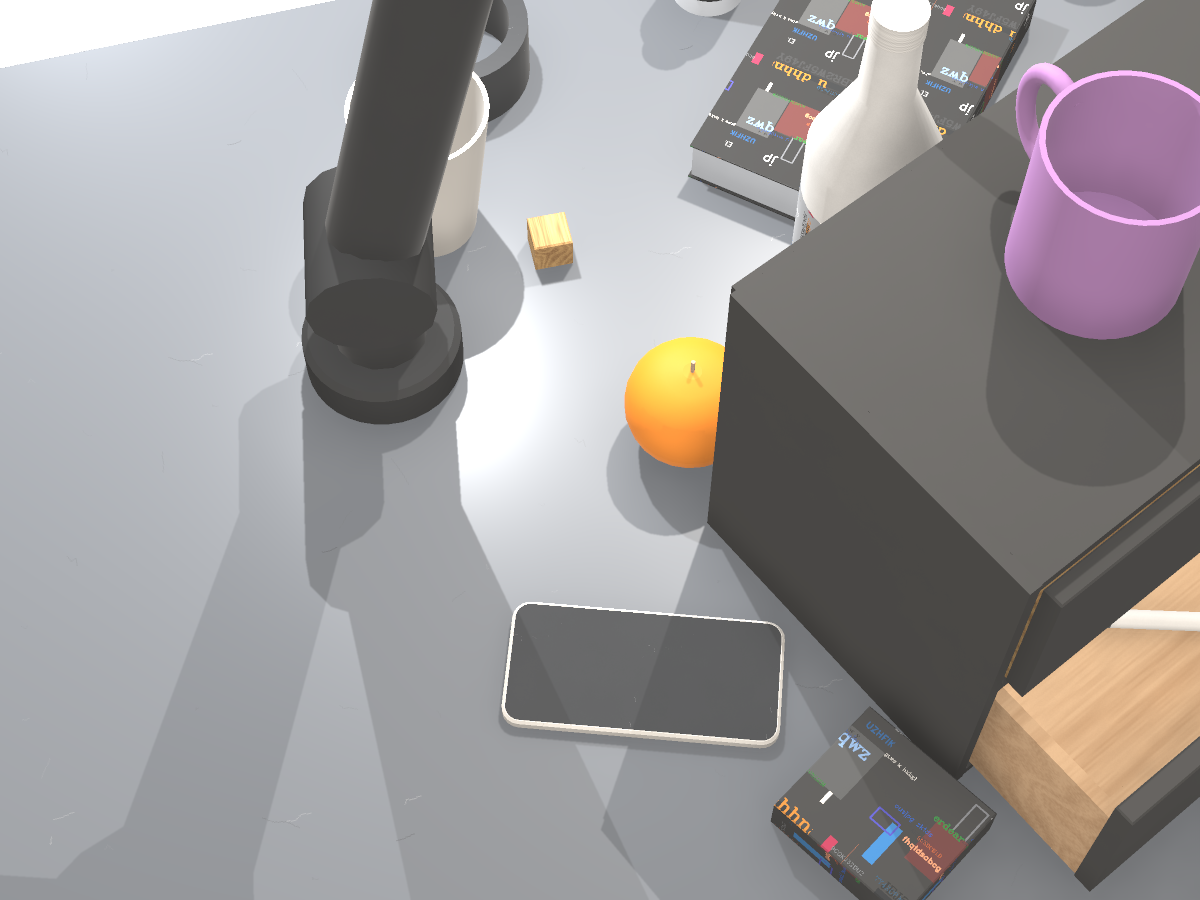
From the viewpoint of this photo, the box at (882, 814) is 1.2 m away.
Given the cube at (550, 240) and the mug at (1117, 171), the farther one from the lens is the cube.
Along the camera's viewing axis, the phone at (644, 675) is 1.2 m out.
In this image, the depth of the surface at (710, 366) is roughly 1.3 m.
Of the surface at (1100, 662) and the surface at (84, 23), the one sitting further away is the surface at (84, 23).
